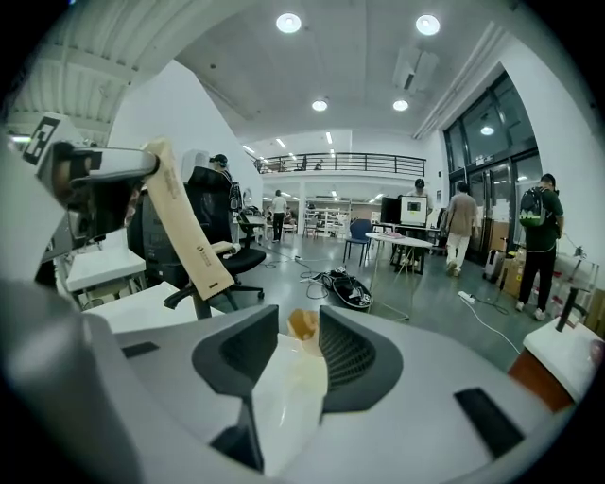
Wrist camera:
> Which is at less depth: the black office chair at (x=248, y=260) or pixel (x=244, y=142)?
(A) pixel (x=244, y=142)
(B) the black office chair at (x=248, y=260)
B
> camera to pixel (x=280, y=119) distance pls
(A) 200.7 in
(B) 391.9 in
A
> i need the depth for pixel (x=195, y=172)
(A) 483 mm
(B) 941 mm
B
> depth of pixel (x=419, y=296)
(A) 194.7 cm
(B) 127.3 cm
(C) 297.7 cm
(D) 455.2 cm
B
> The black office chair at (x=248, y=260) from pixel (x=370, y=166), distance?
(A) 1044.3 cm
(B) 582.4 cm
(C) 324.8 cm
B
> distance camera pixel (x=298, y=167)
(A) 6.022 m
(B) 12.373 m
A
